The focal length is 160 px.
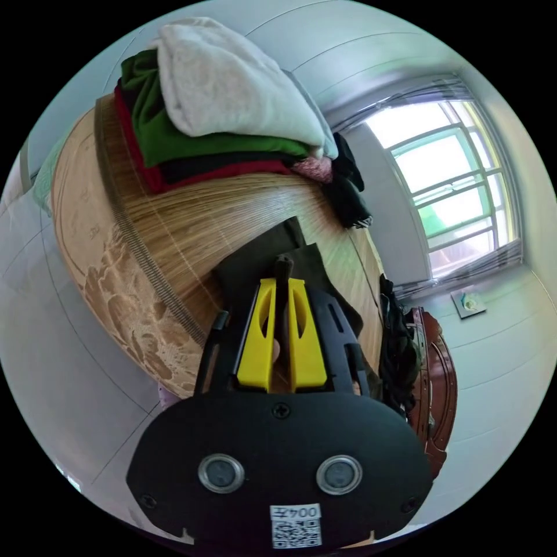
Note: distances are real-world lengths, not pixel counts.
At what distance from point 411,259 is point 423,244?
0.317 metres

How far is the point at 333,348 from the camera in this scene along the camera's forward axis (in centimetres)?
7.3

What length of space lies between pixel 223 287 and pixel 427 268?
3.169 m

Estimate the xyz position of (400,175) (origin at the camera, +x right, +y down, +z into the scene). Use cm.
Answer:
(171.1, -155.7, 166.6)

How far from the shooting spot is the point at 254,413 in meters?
0.045

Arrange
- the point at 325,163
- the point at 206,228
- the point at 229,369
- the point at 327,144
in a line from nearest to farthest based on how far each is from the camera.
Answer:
1. the point at 229,369
2. the point at 206,228
3. the point at 327,144
4. the point at 325,163

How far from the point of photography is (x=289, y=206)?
0.427 meters

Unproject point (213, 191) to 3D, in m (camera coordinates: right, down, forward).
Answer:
(-0.117, -0.160, 0.243)

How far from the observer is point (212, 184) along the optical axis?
244 mm

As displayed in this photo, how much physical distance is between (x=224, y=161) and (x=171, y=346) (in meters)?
0.259

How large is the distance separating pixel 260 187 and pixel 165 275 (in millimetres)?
303

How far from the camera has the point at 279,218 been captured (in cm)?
37.3

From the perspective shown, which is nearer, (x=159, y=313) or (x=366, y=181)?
(x=159, y=313)

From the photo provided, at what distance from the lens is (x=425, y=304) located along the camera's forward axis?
7.223ft

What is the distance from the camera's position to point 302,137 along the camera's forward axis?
0.704 ft

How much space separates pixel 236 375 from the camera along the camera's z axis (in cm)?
6.2

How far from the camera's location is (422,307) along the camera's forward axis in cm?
217.3

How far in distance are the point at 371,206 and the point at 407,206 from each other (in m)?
0.581

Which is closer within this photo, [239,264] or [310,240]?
[239,264]

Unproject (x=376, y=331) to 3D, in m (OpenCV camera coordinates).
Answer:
(0.531, 0.265, 0.808)

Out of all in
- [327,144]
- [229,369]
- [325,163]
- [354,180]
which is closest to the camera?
[229,369]

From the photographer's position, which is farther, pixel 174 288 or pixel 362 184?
pixel 362 184

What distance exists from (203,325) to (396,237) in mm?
2783
